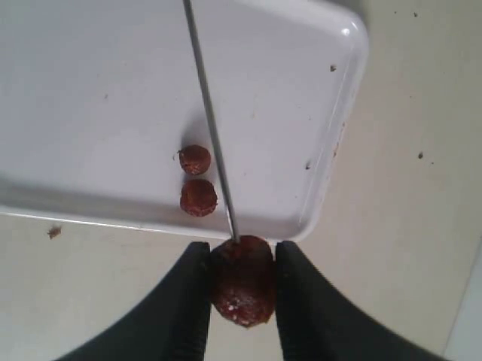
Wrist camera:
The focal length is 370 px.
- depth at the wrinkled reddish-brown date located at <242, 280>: 0.110 m
